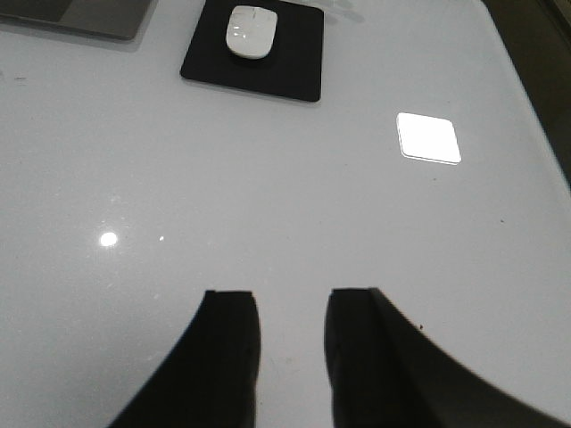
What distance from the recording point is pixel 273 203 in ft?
1.364

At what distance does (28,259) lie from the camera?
0.344 meters

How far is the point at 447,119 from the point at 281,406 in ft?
1.271

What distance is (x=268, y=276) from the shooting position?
1.213 feet

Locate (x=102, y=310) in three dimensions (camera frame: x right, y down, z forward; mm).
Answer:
(-135, 80, 330)

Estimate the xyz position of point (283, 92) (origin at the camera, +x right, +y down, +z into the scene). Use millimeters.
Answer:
(1, -130, 513)

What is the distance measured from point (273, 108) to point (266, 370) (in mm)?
288

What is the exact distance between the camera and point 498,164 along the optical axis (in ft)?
1.648

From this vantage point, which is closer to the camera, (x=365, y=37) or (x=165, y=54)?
(x=165, y=54)

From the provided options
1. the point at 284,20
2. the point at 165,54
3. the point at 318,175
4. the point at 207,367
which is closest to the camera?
the point at 207,367

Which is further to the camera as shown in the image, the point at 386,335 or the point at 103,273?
the point at 103,273

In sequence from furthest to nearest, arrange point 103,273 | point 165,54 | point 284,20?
point 284,20
point 165,54
point 103,273

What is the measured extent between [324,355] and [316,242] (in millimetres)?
105

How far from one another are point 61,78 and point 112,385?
1.075ft

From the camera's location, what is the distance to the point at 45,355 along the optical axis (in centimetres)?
30.6

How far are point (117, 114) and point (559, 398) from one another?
1.544 ft

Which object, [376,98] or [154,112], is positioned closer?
[154,112]

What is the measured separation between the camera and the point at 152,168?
41.7cm

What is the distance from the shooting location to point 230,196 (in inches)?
16.24

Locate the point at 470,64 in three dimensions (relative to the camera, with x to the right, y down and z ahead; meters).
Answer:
(0.262, -0.194, 0.618)

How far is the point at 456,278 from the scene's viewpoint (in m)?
0.400

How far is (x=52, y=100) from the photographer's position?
44.8 centimetres
